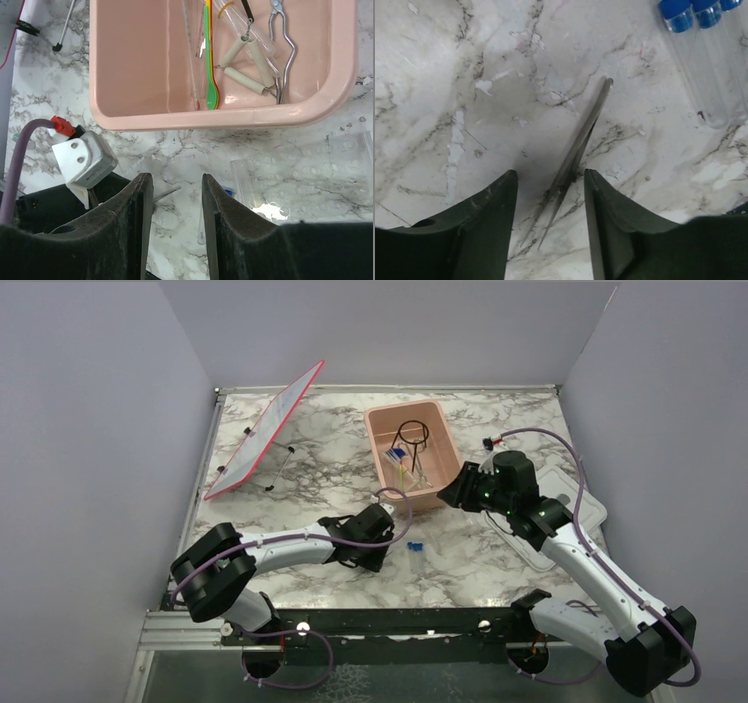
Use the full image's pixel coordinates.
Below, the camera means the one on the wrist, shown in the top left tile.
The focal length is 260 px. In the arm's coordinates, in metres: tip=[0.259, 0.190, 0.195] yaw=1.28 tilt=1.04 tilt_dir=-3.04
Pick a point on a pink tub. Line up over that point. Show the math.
Pink tub: at (218, 120)
Going straight down, the gripper lands at: (268, 167)
Offset right in the image ≈ 0.010 m, after correcting for the viewing angle (in raw pixels, the point is left of the landing spot)
Offset up in the image ≈ 0.037 m
Image right, in the arm's axes = (cos(yaw), sin(yaw)) = (cos(1.28), sin(1.28)) = (0.287, 0.958)
Image up, in the arm's axes = (-sin(yaw), cos(yaw)) = (-0.958, 0.287)
Move = offset right × image right + offset up × image up = 0.010 × (0.287, 0.958) + 0.037 × (-0.958, 0.287) = (-0.033, 0.020) m
New position = tip + move = (0.259, 0.190) + (-0.033, 0.020) = (0.226, 0.210) m
Distance to move = √((-0.033)² + 0.020²) = 0.039 m
Lined up before moving (within 0.02 m)? 0.039 ≥ 0.02, so no
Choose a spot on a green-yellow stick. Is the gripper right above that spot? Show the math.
Green-yellow stick: at (210, 60)
Going straight down, the gripper lands at: (268, 167)
Offset right in the image ≈ -0.061 m
Offset up in the image ≈ 0.132 m
Image right, in the arm's axes = (cos(yaw), sin(yaw)) = (cos(1.28), sin(1.28)) = (0.287, 0.958)
Image up, in the arm's axes = (-sin(yaw), cos(yaw)) = (-0.958, 0.287)
Move = offset right × image right + offset up × image up = -0.061 × (0.287, 0.958) + 0.132 × (-0.958, 0.287) = (-0.144, -0.021) m
New position = tip + move = (0.259, 0.190) + (-0.144, -0.021) = (0.115, 0.169) m
Distance to move = √((-0.144)² + (-0.021)²) = 0.146 m
Lined up (within 0.02 m)? 0.146 ≥ 0.02, so no
